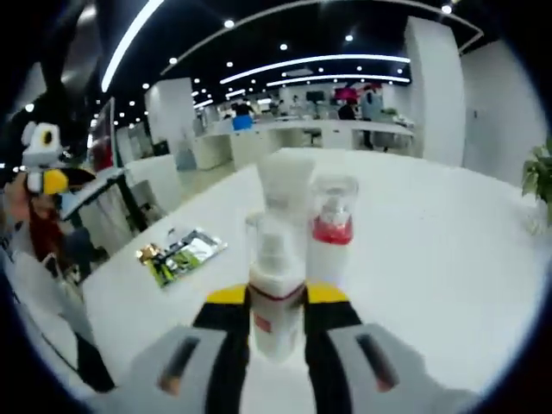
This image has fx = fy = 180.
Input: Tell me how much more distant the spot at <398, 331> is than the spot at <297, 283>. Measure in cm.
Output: Roughly 5.4 cm.
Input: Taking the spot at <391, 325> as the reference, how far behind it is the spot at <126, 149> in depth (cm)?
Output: Roughly 350.2 cm.
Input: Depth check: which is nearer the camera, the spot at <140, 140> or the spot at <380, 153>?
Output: The spot at <380, 153>.
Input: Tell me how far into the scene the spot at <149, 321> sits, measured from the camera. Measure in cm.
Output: Roughly 18.6 cm.
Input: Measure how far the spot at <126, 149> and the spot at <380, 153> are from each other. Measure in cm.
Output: Roughly 580.2 cm.
